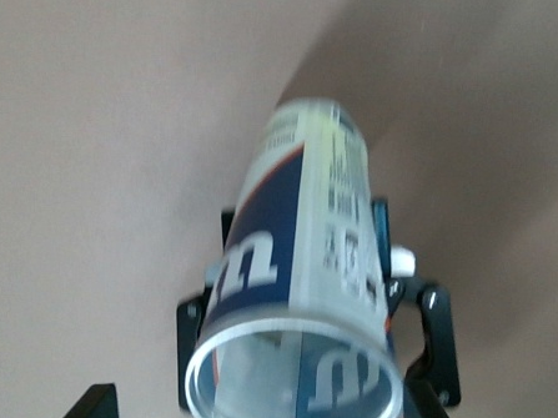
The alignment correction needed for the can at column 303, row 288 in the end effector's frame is 1.5 centimeters right and 3.0 centimeters up.
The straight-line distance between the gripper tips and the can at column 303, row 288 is 3.8 centimeters.
